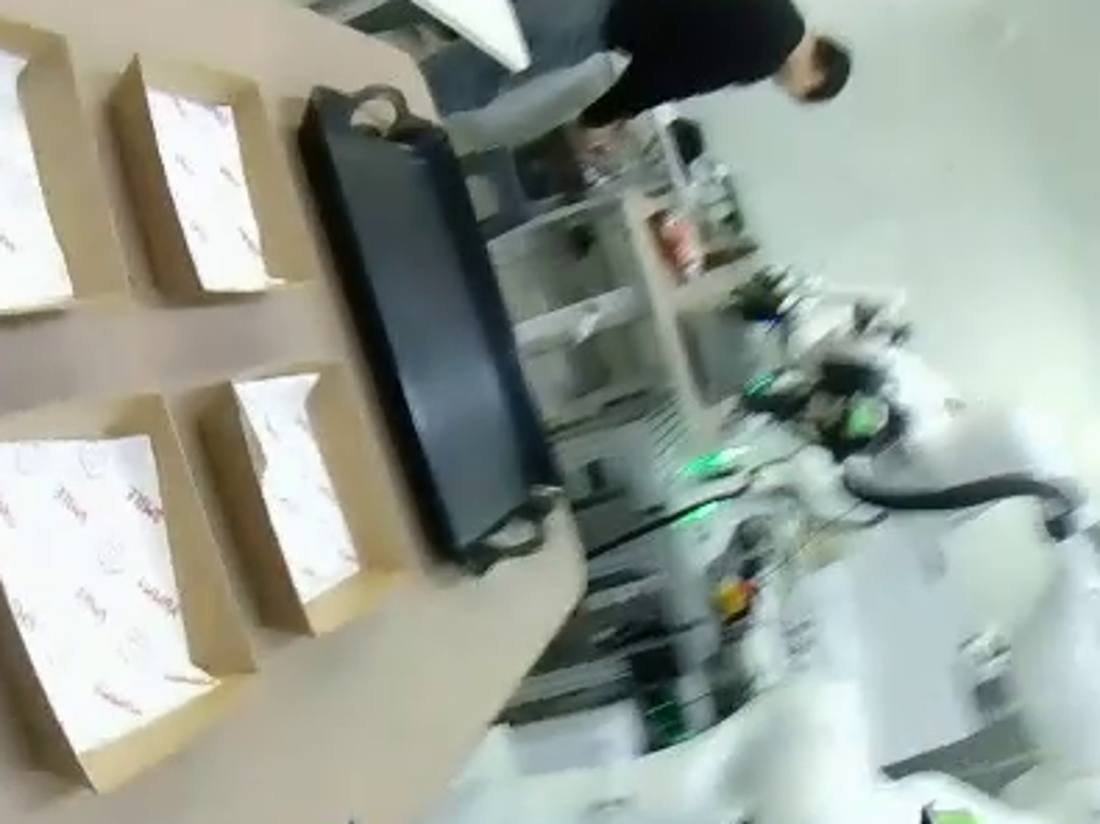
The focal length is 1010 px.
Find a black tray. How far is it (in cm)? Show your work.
Location: (388, 185)
Endpoints: (359, 96), (507, 555)
Size in pixels = √((507 − 359)² + (555 − 96)²) = 482 px
Real size ≈ 41.1 cm
Distance from the camera = focal length × real size ÷ size in pixels = 1010 × 41.1 ÷ 482 = 86.1 cm
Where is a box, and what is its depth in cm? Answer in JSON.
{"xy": [115, 611], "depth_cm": 40.5}
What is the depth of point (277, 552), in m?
0.50
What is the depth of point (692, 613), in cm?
246.9
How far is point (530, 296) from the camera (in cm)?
303.1
